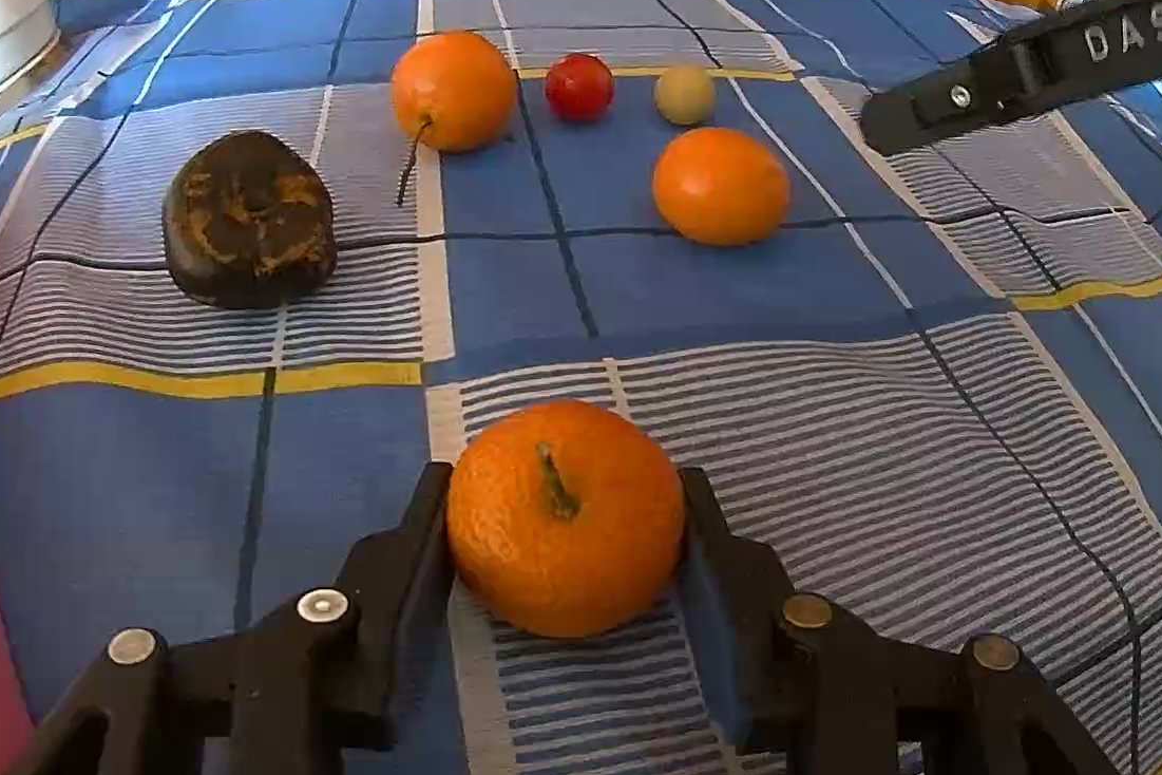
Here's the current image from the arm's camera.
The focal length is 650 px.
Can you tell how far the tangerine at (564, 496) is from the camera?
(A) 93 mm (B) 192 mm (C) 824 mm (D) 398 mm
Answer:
A
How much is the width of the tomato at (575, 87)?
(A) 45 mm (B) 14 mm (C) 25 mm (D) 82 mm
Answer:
C
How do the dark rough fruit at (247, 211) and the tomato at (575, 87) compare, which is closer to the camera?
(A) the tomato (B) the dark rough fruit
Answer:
B
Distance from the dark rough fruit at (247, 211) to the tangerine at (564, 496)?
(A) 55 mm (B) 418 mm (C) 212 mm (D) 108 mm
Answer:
D
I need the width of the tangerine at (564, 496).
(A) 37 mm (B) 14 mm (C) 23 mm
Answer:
A
